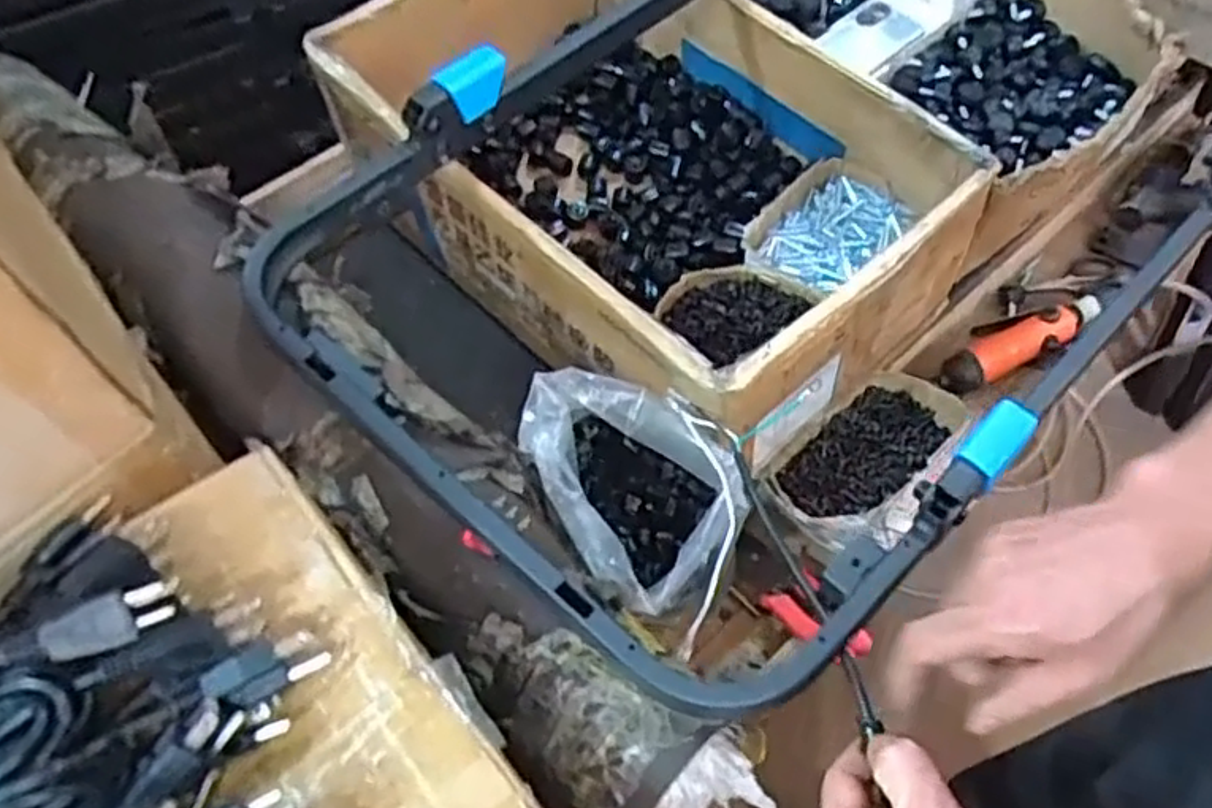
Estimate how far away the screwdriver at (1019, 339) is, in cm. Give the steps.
Edge pixels: (940, 382), (1098, 300)
Actual span across the line of sight ≈ 17.7 cm
Span in the image = sqrt((1098 - 940)^2 + (382 - 300)^2) = 178 px
Focal length ≈ 930 px
Distance from the camera = focal length * actual span / span in the image = 930 * 17.7 / 178 = 92.5 cm
